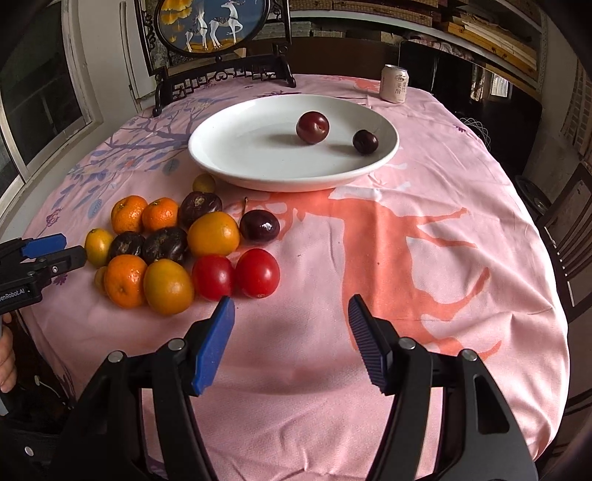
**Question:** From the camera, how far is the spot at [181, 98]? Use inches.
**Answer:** 19.7

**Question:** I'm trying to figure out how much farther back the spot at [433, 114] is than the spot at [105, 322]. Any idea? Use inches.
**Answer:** 9.2

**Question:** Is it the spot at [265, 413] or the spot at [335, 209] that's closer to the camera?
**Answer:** spot at [265, 413]

